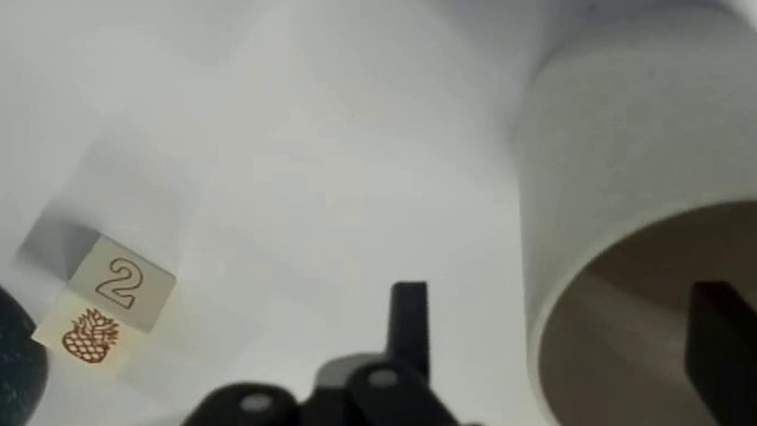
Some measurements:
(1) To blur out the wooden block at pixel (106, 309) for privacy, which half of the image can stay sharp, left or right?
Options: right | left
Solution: right
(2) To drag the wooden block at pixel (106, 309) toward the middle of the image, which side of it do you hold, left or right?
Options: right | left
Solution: right
